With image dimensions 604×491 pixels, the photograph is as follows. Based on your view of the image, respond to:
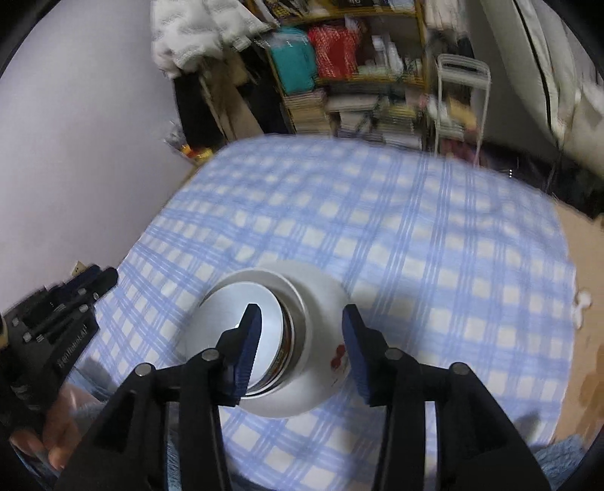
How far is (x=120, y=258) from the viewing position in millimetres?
1024

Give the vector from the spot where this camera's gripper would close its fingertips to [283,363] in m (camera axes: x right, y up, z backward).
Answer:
(-0.016, -0.057, -0.047)

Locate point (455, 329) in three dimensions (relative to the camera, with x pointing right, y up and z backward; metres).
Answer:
(0.182, -0.093, -0.219)

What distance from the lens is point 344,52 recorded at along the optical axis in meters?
0.689

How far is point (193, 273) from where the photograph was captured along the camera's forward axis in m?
0.361

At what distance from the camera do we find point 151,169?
1.045m

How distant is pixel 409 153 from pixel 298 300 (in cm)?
39.3

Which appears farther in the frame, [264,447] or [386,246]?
[386,246]

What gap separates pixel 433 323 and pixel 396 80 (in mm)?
901

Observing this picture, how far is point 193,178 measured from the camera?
58.4 centimetres

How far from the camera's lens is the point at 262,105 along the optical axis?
3.452ft

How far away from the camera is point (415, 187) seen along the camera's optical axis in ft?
1.153

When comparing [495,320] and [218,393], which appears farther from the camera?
[495,320]

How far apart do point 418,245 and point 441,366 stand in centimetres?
16.3

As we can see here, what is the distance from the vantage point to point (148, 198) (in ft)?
3.579

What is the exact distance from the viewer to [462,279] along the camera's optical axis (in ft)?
0.817

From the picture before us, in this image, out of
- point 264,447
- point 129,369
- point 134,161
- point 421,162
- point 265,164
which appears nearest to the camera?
point 264,447

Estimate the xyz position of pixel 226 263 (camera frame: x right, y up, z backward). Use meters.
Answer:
(-0.119, -0.021, -0.357)

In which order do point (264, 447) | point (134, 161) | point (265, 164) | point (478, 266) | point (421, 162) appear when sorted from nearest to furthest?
1. point (264, 447)
2. point (478, 266)
3. point (421, 162)
4. point (265, 164)
5. point (134, 161)

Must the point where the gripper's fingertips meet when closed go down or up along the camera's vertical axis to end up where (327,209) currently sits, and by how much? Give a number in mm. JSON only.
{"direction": "up", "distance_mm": 102}

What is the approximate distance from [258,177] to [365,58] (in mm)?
868

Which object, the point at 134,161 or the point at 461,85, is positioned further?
the point at 134,161

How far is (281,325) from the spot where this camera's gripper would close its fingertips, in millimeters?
64

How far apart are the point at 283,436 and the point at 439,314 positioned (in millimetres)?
231

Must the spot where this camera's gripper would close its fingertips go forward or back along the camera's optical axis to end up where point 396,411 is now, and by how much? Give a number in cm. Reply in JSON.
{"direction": "back", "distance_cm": 8.2}

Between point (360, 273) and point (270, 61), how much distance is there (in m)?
1.027

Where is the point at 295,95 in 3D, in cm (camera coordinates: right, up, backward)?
(-2.6, 73.1, -92.4)
